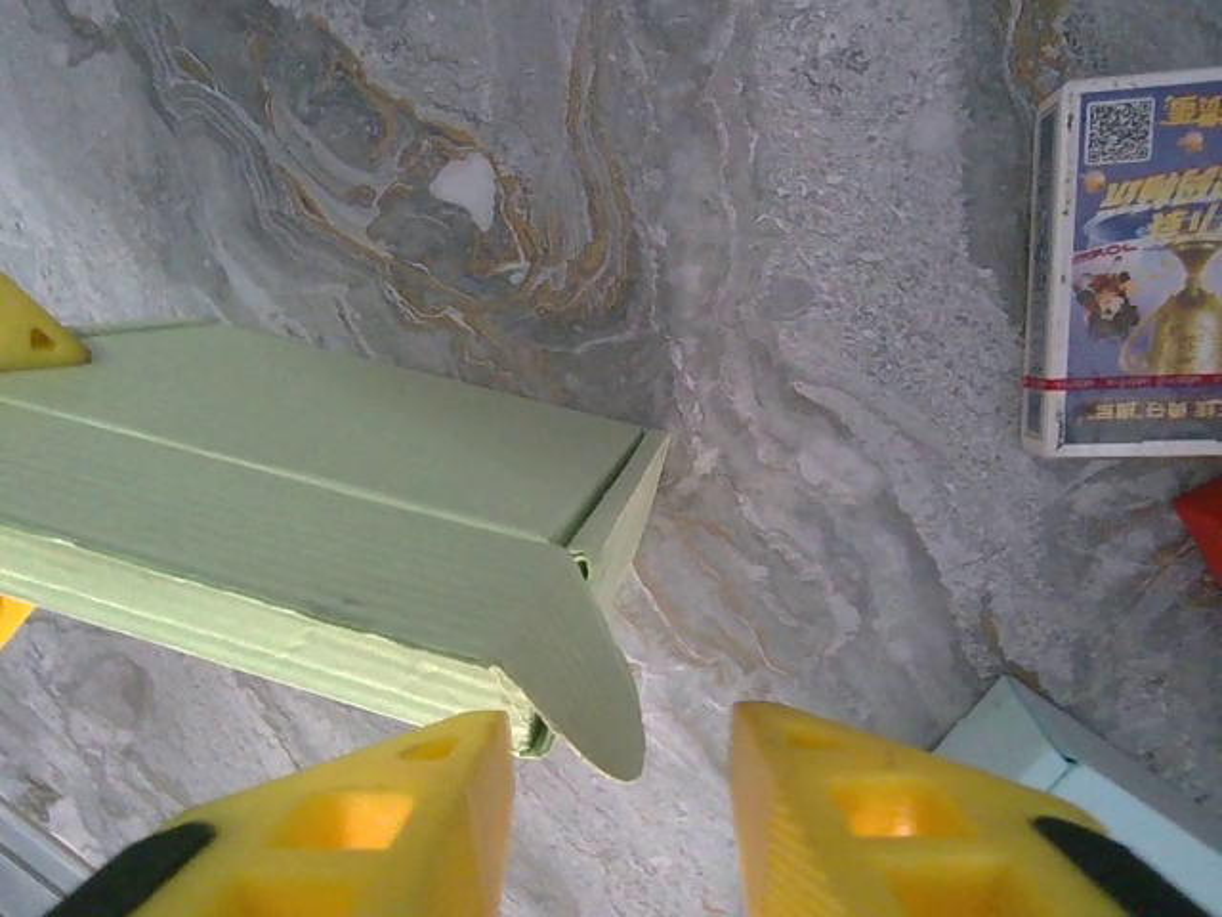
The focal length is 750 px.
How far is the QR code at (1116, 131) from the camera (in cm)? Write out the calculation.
Actual size ≈ 1.4 cm
Edges: (1087, 131), (1152, 131)
Apparent size = 1152 - 1087 = 65 px
Depth = focal length · actual size / apparent size = 750 · 1.4 / 65 = 16.2 cm
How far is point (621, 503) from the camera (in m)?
0.151
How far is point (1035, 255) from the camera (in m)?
0.187
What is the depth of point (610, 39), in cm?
20.2
